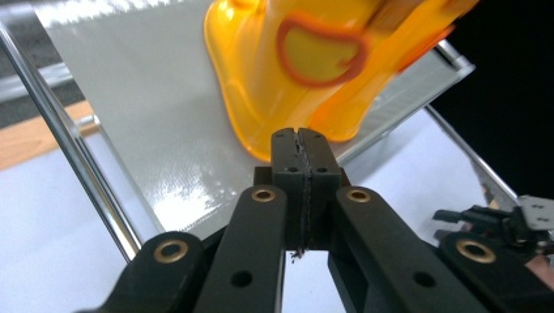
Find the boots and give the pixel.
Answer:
(307, 64)

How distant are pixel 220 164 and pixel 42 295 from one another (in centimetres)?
26.3

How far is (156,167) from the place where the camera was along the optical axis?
0.751 ft

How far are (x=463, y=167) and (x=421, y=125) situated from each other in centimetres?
12.2

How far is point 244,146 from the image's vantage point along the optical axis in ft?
0.855

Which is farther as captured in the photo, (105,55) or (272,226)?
(105,55)

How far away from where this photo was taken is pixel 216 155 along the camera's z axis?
0.250 meters

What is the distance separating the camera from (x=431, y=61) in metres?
0.411

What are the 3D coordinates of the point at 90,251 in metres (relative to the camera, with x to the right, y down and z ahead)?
(-0.226, 0.114, 0.341)

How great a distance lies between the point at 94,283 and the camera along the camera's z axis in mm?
328

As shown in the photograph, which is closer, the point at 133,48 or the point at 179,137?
the point at 179,137

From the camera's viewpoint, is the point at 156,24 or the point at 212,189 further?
the point at 156,24

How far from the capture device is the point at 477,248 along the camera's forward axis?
6.2 cm

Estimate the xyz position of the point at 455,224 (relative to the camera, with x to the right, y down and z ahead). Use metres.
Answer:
(0.323, 0.124, 0.510)

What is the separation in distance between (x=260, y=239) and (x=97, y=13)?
31.7 cm

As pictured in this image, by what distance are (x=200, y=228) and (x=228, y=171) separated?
2.14 inches

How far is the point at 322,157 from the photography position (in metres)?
0.097

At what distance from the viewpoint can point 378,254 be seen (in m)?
0.057
